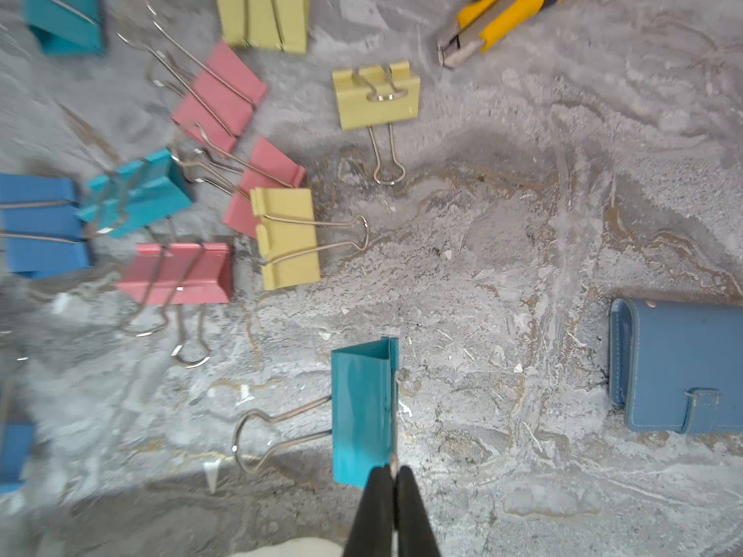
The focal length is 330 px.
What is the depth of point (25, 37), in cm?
20.9
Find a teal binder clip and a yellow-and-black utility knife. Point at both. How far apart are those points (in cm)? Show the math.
Teal binder clip: at (142, 195), depth ~ 19.5 cm
Yellow-and-black utility knife: at (487, 19), depth ~ 21.7 cm
Difference across the image ~ 23.7 cm
Depth difference = 21.7 - 19.5 = 2.2 cm
Total distance = sqrt(difference across the image**2 + depth difference**2) = sqrt(23.7**2 + 2.2**2) = 23.8 cm
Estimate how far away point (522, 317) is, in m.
0.23
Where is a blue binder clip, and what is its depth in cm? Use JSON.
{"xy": [63, 23], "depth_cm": 19.7}
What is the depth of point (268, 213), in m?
0.18
